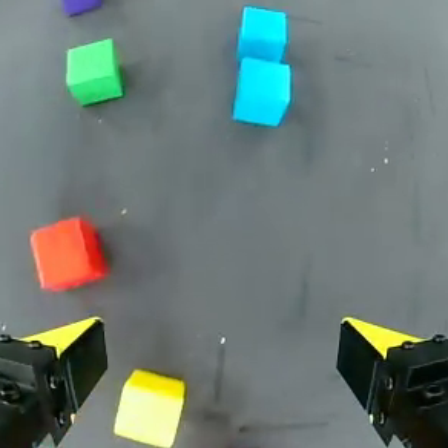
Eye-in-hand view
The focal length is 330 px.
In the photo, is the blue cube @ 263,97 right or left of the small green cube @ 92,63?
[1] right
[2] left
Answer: 1
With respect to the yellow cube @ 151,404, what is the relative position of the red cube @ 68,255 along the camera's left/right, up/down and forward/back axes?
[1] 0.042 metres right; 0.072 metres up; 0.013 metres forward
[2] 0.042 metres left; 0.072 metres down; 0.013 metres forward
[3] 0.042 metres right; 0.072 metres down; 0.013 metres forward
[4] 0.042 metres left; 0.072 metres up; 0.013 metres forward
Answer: 4
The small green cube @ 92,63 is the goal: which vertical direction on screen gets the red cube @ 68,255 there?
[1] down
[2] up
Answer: 2
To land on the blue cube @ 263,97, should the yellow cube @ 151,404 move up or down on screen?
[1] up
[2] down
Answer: 1
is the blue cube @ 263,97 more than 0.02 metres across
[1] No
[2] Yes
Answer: 2
